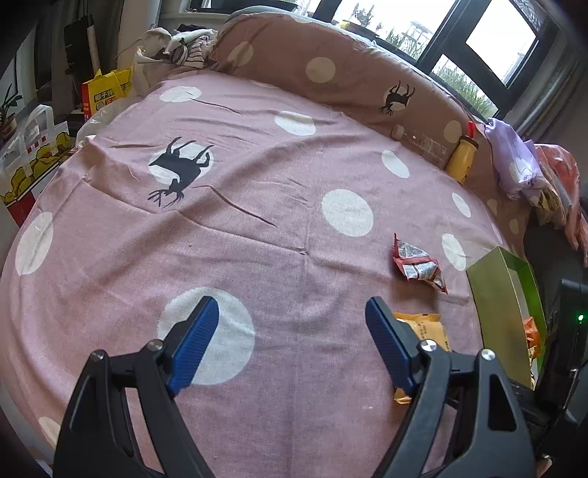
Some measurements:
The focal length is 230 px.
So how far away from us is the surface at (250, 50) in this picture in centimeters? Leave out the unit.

37.0

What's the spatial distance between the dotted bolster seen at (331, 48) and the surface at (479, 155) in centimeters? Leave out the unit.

50.6

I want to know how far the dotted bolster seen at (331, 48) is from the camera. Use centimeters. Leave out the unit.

37.0

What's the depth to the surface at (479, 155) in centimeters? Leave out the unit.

46.0

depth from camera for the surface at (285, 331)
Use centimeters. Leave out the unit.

15.6

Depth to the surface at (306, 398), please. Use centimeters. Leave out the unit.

13.0

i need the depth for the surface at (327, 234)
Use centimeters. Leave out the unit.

22.2

